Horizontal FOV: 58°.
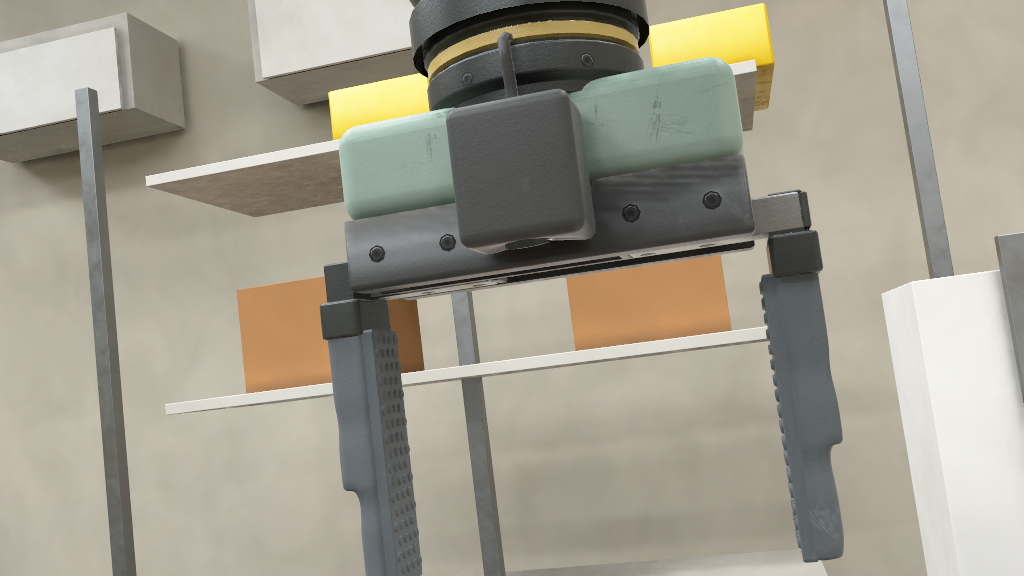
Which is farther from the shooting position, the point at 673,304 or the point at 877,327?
the point at 877,327

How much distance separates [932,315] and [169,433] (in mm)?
3914

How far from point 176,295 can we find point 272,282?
515 millimetres

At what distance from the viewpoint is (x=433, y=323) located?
4.242 metres

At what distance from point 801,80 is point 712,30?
1730mm

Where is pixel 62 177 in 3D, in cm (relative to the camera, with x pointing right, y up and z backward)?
(-229.2, 56.4, -475.6)

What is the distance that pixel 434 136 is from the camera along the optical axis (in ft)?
0.840

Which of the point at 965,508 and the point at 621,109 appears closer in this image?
the point at 621,109

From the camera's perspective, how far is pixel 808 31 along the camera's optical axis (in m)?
3.945

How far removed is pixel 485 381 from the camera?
4167 millimetres

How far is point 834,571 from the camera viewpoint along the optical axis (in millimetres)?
3774

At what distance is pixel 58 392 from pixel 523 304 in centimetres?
242.5

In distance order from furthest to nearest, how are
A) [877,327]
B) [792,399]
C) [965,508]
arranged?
[877,327] > [965,508] > [792,399]

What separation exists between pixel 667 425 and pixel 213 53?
2827 mm

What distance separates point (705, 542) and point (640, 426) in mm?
546

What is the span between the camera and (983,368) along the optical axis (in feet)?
4.572

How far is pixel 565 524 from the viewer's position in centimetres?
404.0

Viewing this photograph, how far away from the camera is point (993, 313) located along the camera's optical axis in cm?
139.6

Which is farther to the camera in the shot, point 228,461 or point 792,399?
point 228,461

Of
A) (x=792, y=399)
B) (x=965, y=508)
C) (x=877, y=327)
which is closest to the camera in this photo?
(x=792, y=399)

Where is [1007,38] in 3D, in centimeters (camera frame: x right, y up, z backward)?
(199.8, 100.6, -376.1)

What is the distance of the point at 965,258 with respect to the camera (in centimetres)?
374.1

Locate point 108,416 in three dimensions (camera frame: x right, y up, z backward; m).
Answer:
(-1.279, -0.407, -2.955)
